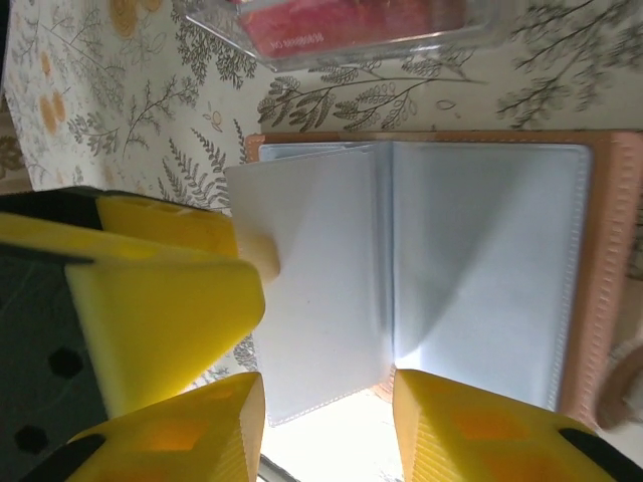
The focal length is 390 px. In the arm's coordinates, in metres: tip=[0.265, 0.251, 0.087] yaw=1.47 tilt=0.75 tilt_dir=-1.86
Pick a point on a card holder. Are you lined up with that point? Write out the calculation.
Card holder: pixel (482, 262)
Where the gripper would land if lowered vertically: (452, 297)
Gap right in the image ≈ 0.010 m
Gap up in the image ≈ 0.015 m
Image right, in the arm's axes = (cos(yaw), sin(yaw)) = (cos(1.47), sin(1.47)) = (0.101, 0.995)
Image up, in the arm's axes = (-sin(yaw), cos(yaw)) = (-0.995, 0.101)
Move = gap right × image right + gap up × image up = 0.010 × (0.101, 0.995) + 0.015 × (-0.995, 0.101) = (-0.014, 0.011) m
Goal = tip + move = (0.265, 0.251) + (-0.014, 0.011) = (0.251, 0.262) m
Distance to move = √((-0.014)² + 0.011²) = 0.018 m
Lined up (within 0.02 m)? 0.018 < 0.02, so yes
